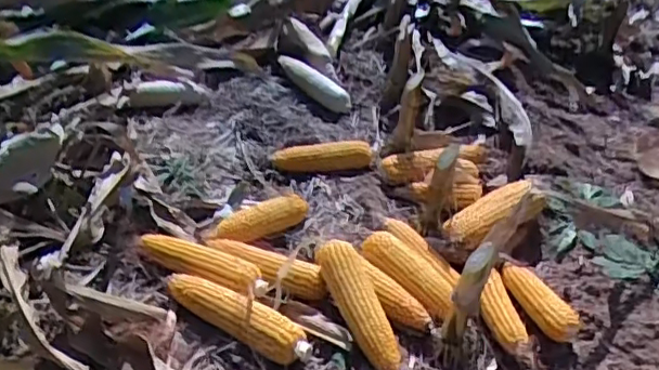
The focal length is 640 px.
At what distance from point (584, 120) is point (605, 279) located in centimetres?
71.9

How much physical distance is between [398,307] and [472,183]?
1.208 feet

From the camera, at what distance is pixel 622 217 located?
0.994 m

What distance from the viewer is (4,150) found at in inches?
33.56

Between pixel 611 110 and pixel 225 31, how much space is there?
1.069 m

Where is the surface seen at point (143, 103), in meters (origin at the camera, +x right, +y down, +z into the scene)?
(-0.412, -0.181, 1.413)

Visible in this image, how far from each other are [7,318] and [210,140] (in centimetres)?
60.4

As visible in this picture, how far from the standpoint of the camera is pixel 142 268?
3.366 feet

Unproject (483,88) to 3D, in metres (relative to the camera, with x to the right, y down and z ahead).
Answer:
(0.370, -0.232, 1.528)

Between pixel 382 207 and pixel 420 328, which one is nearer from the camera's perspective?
pixel 420 328

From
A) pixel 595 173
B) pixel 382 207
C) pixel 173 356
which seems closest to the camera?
pixel 173 356

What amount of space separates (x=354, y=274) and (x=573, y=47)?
4.157ft

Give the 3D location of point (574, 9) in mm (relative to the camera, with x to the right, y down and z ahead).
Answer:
(616, -442, 1601)

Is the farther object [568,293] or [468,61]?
[468,61]

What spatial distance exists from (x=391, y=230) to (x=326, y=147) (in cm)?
27.4

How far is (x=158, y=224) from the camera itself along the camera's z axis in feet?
3.570

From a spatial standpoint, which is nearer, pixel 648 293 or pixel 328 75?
pixel 648 293

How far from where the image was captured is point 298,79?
61.93 inches

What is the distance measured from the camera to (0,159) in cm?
84.0

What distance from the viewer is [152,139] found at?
4.396ft

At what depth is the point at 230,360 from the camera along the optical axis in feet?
2.903

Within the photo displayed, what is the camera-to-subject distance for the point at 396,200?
124.8cm

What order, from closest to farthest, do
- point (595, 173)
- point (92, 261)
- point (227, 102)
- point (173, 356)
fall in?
point (173, 356) → point (92, 261) → point (595, 173) → point (227, 102)
